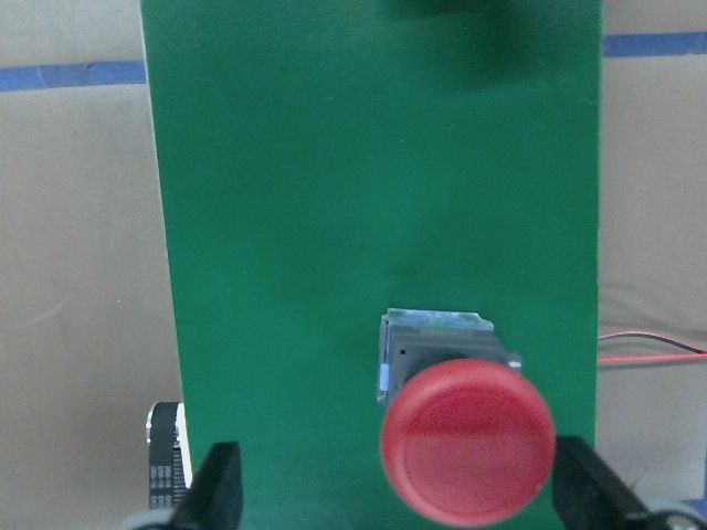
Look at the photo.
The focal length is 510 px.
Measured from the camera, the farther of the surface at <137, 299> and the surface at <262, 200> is the surface at <137, 299>.
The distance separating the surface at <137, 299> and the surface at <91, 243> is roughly 0.035 meters.
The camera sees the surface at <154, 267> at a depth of 0.250 meters.
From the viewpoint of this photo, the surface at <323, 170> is 0.174 meters away.
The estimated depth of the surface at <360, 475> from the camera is 0.192 meters.
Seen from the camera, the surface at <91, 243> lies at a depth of 0.248 meters.
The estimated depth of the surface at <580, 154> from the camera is 0.173 meters.
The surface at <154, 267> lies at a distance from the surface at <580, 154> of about 0.194 meters.
